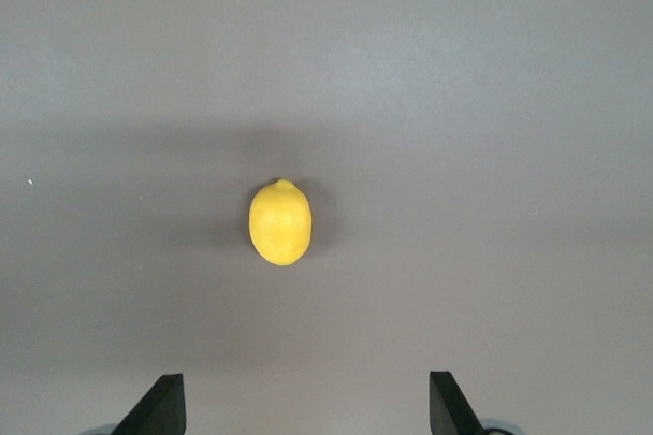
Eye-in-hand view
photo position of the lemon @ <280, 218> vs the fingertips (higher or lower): higher
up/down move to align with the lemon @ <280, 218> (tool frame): up by 0.040 m
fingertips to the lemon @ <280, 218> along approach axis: 0.261 m
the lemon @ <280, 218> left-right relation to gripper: left
